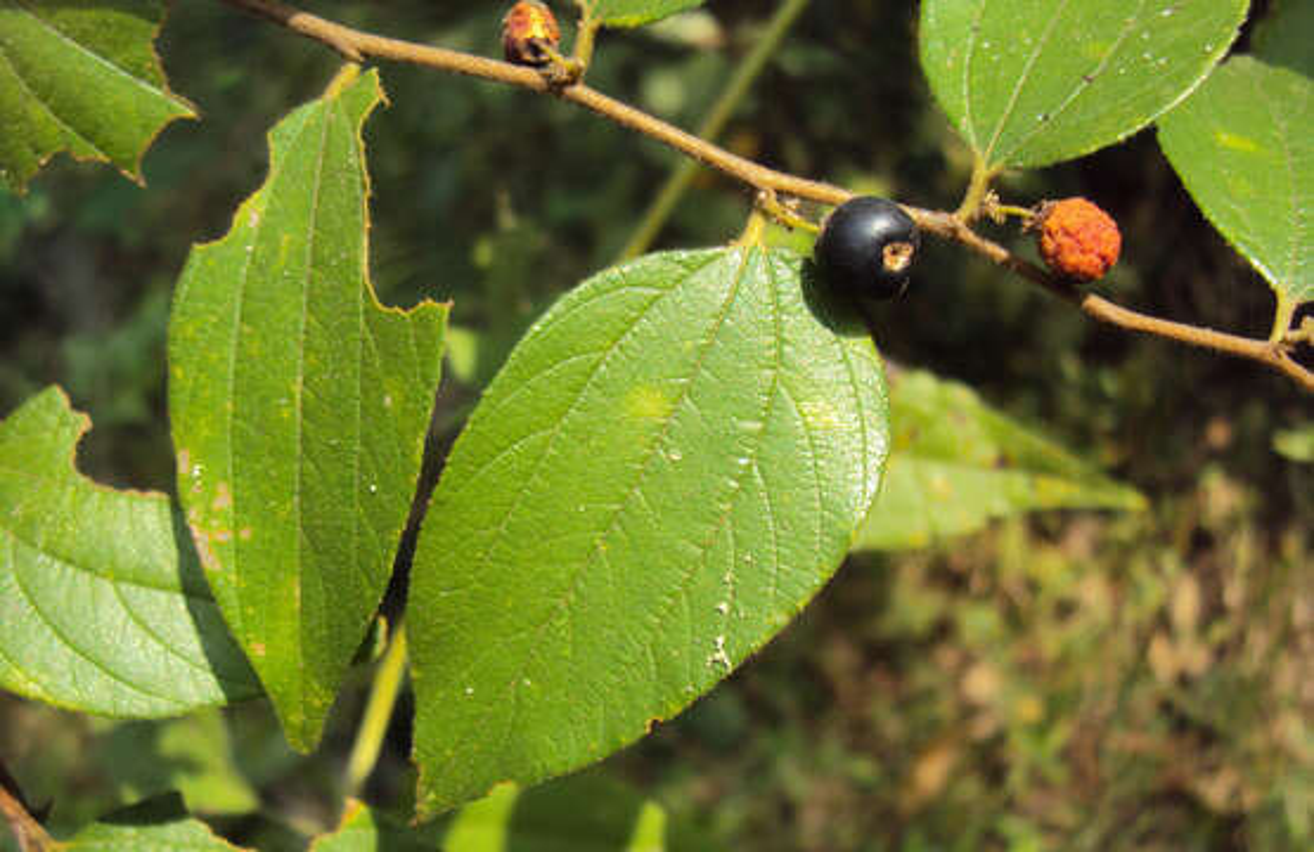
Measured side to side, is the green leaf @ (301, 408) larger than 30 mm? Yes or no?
no

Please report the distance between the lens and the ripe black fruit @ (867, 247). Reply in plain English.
122 mm, roughly.

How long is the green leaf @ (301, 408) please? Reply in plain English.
Around 48 mm, longest side.

